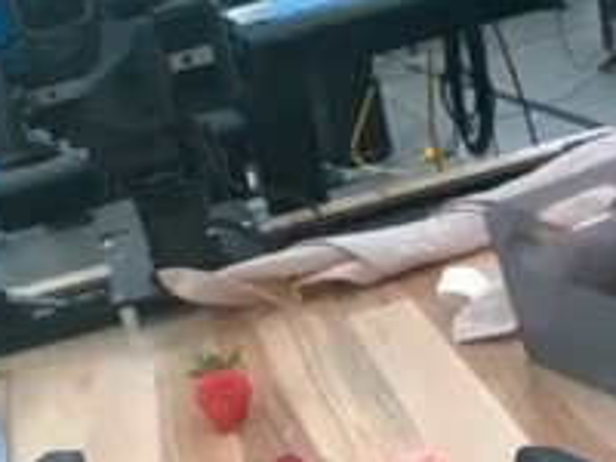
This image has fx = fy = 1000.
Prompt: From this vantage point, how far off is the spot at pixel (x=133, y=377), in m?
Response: 0.646

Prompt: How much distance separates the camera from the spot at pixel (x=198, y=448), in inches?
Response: 20.8

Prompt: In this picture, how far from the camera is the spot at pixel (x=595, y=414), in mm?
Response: 477

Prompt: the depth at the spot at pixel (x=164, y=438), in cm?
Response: 54.6

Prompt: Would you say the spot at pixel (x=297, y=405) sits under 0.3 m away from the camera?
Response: nope

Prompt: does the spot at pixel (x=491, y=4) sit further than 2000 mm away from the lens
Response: nope

